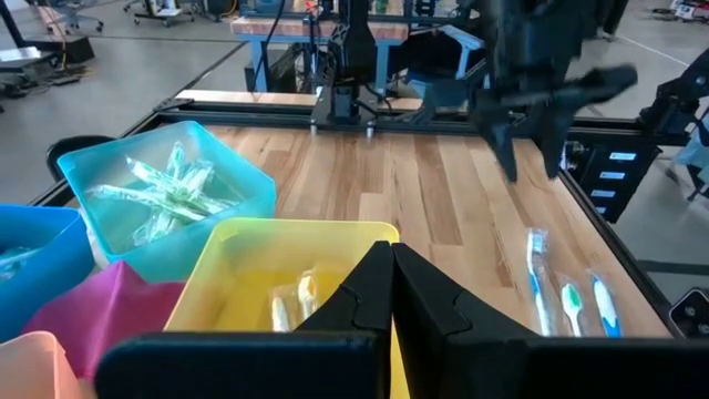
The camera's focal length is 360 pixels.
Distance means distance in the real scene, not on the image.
est. distance the spot at pixel x=383, y=141 to the spot at pixel x=245, y=273: 369 millimetres
estimated depth of the spot at pixel x=600, y=241: 447 millimetres
further back: the spot at pixel x=92, y=210 or the spot at pixel x=72, y=118: the spot at pixel x=72, y=118
farther from lens, the spot at pixel x=245, y=273 or the spot at pixel x=383, y=141: the spot at pixel x=383, y=141
nearest pick (the spot at pixel x=184, y=98, the spot at pixel x=404, y=28): the spot at pixel x=184, y=98
